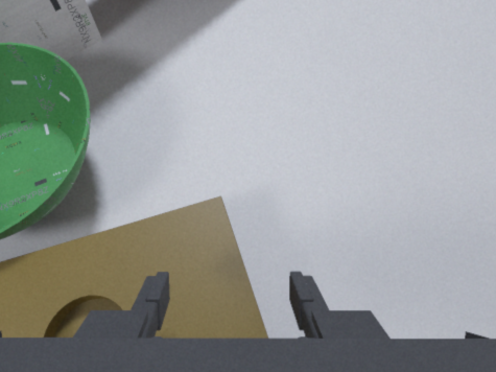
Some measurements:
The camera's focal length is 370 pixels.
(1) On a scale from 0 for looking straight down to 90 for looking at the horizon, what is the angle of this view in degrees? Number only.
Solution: 25
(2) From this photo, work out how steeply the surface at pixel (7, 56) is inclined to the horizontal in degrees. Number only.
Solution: 69
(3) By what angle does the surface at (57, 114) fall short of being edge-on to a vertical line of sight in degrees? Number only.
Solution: 33
